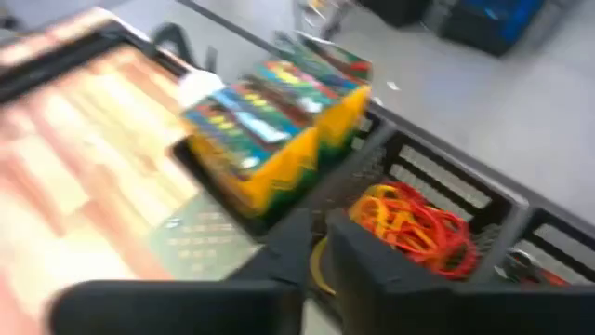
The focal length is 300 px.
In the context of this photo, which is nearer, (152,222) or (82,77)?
(152,222)

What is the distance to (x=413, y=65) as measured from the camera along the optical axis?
1.936 metres

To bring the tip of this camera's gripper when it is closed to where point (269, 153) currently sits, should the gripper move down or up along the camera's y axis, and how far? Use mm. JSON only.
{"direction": "up", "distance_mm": 28}

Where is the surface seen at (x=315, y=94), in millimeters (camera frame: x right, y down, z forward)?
(14, -51, 206)

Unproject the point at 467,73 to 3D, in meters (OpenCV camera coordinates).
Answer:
(1.093, -0.603, 1.889)

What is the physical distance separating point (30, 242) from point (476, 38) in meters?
2.438

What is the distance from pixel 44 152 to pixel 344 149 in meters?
0.514

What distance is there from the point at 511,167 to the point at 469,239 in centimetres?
158.6

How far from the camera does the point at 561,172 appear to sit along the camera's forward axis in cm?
146.6

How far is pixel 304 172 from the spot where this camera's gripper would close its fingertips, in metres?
0.125

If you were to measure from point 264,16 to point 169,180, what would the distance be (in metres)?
2.205

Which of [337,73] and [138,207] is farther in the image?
[138,207]

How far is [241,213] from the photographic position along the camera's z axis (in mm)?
236

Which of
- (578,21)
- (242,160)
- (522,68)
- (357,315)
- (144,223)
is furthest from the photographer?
(578,21)

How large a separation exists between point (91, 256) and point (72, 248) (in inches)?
1.22

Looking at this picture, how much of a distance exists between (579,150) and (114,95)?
2.070m

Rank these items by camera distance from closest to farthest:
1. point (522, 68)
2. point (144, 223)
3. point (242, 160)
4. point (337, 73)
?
point (242, 160) < point (337, 73) < point (144, 223) < point (522, 68)

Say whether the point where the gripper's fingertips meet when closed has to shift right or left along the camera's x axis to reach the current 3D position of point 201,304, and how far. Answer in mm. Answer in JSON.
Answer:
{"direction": "left", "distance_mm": 21}

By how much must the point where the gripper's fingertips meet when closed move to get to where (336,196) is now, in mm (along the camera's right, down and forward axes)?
(21, 3, 123)

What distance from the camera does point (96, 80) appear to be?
597 mm

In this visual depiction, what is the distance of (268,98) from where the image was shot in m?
0.206

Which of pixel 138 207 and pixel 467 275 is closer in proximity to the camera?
pixel 467 275

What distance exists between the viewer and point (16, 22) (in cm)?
100.2

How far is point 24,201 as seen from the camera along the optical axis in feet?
1.454

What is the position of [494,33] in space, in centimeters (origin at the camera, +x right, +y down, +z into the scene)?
(128.3, -87.0, 191.3)

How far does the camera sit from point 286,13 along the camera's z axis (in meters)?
2.339

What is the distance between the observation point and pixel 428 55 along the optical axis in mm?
2000
